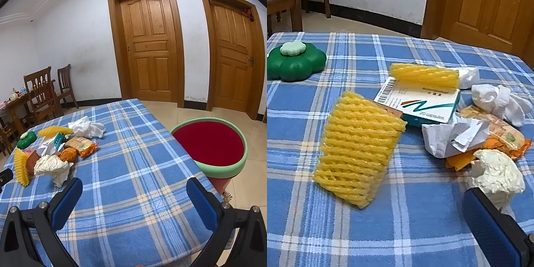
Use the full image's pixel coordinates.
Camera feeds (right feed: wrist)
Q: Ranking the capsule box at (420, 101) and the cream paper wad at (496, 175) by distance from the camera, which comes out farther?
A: The capsule box.
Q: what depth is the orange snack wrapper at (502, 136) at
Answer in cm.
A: 25.1cm.
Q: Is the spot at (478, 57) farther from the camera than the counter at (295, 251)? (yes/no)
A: Yes.
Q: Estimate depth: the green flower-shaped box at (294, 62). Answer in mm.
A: 292mm.
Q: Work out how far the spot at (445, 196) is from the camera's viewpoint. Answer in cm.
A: 21.1cm.
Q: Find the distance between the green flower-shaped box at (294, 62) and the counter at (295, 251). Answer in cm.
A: 24.3cm.
